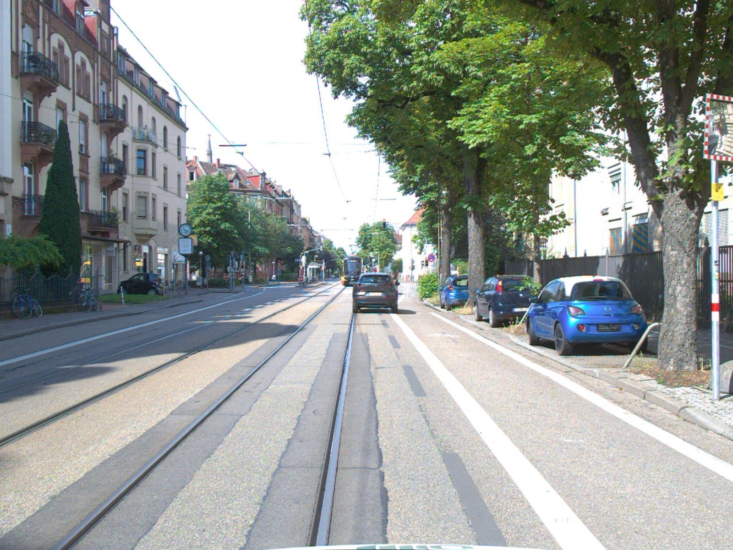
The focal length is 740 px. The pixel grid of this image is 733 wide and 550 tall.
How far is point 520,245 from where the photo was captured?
59.8 metres

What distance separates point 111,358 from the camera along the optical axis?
13585 millimetres

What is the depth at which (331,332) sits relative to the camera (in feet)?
63.7

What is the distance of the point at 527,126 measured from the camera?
19.1 meters

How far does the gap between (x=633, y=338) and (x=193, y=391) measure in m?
8.57

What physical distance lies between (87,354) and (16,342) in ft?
13.8

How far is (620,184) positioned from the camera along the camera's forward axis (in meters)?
41.8

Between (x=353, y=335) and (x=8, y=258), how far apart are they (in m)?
15.5

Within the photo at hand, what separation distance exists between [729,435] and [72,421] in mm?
6715

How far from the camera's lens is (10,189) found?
119 feet

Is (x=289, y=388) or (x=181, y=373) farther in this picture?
(x=181, y=373)

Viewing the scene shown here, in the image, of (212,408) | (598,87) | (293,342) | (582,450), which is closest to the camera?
(582,450)

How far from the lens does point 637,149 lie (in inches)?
435

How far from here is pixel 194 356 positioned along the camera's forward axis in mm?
13801

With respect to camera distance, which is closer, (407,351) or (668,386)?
(668,386)

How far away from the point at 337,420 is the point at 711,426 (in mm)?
3957

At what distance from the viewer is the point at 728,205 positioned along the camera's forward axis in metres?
29.2

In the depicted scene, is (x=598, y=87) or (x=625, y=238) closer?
(x=598, y=87)

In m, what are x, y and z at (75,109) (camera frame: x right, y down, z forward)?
(-17.65, -9.56, 45.01)

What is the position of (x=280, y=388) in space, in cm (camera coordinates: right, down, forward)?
(-114, 143, 981)

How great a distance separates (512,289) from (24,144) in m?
27.9

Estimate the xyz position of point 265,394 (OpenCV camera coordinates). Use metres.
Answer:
(-1.26, 1.44, 9.35)

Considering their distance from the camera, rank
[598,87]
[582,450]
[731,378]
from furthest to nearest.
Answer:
[598,87]
[731,378]
[582,450]
